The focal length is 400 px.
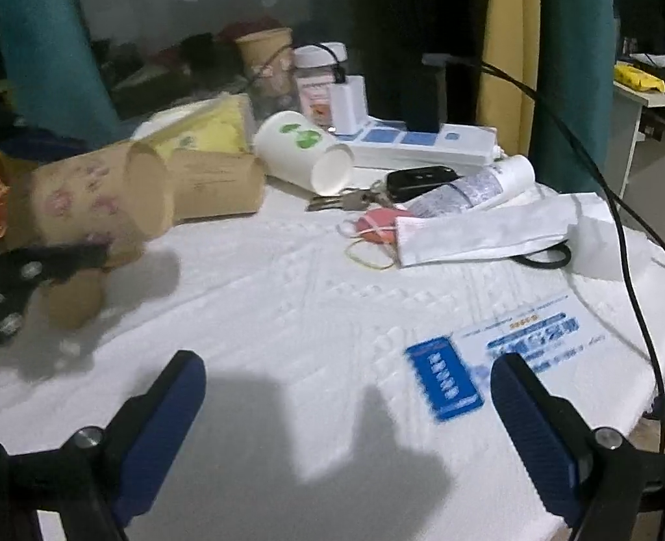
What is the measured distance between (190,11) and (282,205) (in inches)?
25.38

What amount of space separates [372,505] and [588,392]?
0.13 meters

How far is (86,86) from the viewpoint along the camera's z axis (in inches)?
15.49

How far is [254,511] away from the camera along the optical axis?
0.552ft

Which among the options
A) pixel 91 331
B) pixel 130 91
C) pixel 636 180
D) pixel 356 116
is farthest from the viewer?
pixel 636 180

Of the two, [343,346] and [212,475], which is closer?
[212,475]

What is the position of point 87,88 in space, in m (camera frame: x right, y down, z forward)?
(-0.314, -0.224, 0.397)

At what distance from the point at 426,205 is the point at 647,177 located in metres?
1.11

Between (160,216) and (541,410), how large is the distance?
0.19m

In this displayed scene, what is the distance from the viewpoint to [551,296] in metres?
0.24

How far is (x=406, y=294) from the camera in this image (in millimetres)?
263

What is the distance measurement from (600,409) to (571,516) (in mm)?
152

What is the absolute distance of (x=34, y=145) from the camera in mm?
164

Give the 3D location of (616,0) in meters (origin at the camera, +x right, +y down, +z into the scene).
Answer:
(0.836, -0.778, 0.739)

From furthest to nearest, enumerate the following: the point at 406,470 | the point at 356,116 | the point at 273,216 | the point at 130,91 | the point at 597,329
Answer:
the point at 130,91 → the point at 356,116 → the point at 273,216 → the point at 597,329 → the point at 406,470

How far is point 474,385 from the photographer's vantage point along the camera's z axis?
203 mm

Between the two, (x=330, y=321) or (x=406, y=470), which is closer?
(x=406, y=470)

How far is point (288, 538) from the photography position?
0.16 metres

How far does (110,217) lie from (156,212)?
2.8 cm

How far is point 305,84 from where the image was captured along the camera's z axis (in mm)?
440

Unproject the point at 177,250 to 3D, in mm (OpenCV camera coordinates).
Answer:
(-142, -17, 347)

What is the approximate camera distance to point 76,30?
341 millimetres
